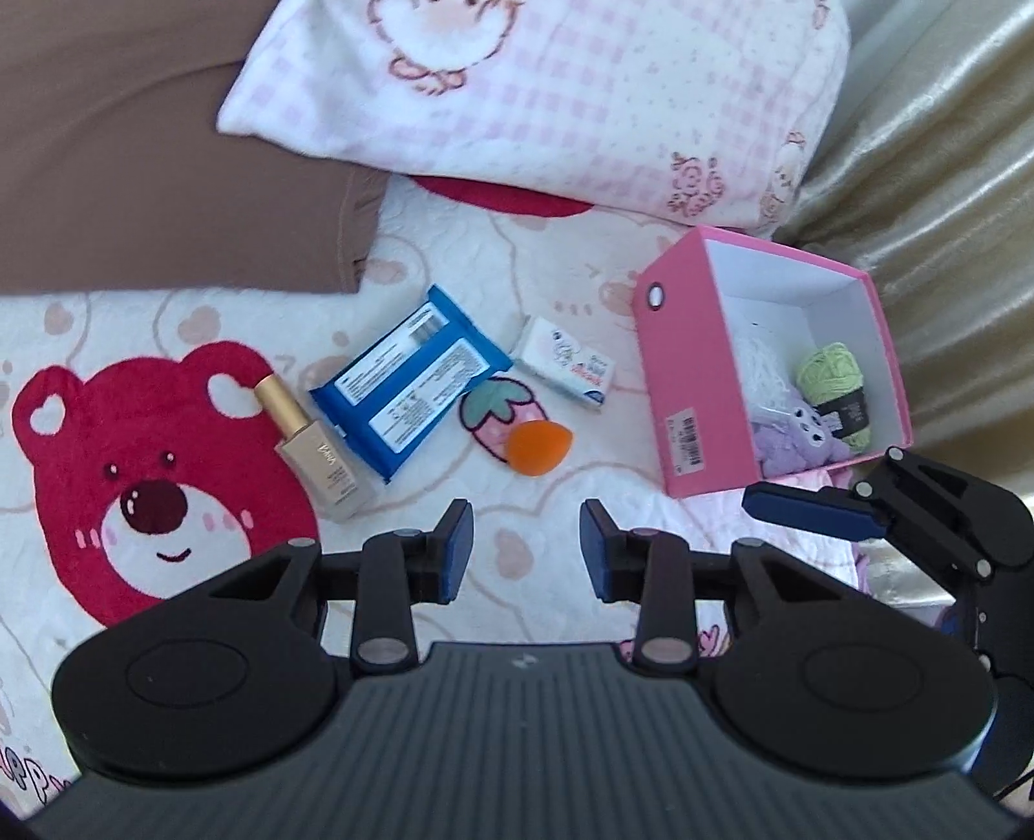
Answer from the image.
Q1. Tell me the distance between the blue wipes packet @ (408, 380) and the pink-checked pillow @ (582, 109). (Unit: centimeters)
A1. 26 centimetres

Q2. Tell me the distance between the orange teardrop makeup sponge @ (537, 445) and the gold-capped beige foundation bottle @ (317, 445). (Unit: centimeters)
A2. 15 centimetres

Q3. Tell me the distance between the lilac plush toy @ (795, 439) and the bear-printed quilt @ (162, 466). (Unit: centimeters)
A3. 54 centimetres

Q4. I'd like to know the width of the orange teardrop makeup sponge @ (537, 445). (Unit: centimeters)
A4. 4 centimetres

